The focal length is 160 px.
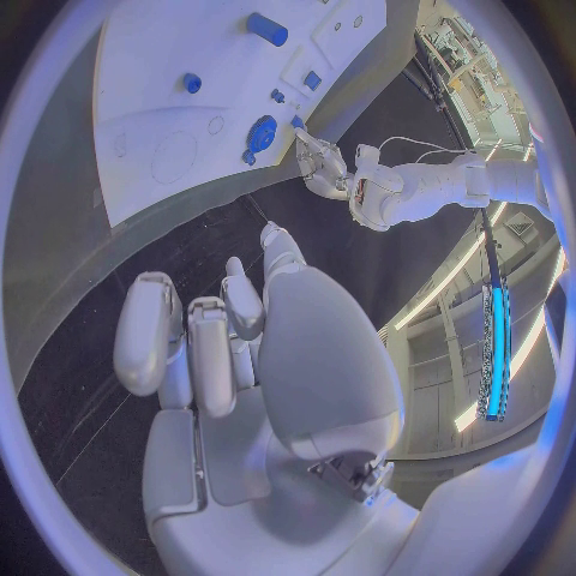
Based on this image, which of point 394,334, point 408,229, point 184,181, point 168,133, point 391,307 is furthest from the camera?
point 394,334

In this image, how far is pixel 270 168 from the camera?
380 millimetres

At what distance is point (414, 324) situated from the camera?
210.7 cm

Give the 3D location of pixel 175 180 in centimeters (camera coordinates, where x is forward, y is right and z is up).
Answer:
(17.2, -14.4, 11.6)

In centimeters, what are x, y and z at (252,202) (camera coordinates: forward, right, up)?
(93.1, -18.5, 42.1)

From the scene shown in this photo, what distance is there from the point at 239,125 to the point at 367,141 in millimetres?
665

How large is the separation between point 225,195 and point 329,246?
0.794 meters

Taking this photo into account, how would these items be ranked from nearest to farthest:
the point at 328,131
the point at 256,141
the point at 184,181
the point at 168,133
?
1. the point at 168,133
2. the point at 184,181
3. the point at 256,141
4. the point at 328,131

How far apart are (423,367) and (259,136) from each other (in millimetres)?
3068

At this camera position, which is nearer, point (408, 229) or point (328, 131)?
point (328, 131)

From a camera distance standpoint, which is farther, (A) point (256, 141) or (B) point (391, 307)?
(B) point (391, 307)

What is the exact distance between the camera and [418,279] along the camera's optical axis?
90.9 centimetres

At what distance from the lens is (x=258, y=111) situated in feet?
0.610

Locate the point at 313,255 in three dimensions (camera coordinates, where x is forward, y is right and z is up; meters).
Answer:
(1.017, 0.199, 0.168)

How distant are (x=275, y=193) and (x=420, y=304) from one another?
2.174 metres

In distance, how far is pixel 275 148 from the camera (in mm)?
313

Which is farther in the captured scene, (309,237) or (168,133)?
(309,237)

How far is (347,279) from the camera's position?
102.6 centimetres

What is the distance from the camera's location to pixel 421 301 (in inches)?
68.42

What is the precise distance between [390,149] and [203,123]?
2.624ft

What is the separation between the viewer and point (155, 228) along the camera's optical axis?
0.207 m

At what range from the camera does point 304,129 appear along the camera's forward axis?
278mm

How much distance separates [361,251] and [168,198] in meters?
1.020
